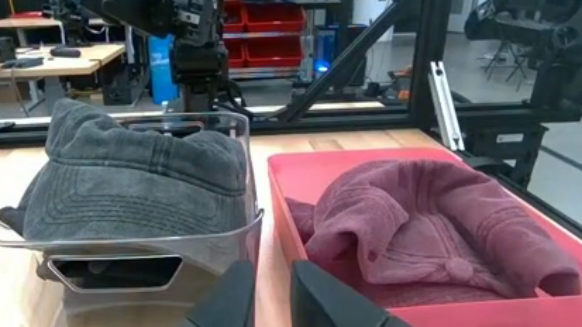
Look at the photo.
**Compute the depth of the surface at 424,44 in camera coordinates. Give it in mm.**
That's 757 mm.

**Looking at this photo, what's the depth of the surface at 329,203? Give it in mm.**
Its depth is about 343 mm.

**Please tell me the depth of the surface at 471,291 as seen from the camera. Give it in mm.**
I'd say 302 mm.

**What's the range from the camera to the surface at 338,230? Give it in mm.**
The depth is 294 mm.

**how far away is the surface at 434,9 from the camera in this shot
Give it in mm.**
Approximately 736 mm.

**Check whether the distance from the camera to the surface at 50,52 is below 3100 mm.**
Yes.

